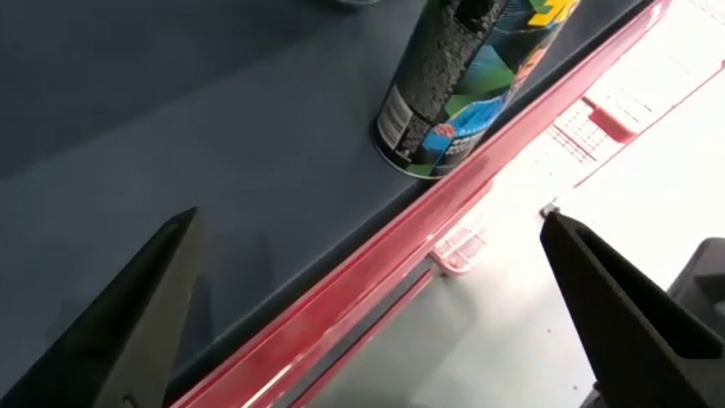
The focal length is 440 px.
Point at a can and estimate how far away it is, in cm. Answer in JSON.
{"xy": [481, 38], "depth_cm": 19.8}
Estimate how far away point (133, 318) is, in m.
0.09
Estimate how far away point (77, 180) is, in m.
0.23
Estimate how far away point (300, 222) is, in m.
0.25
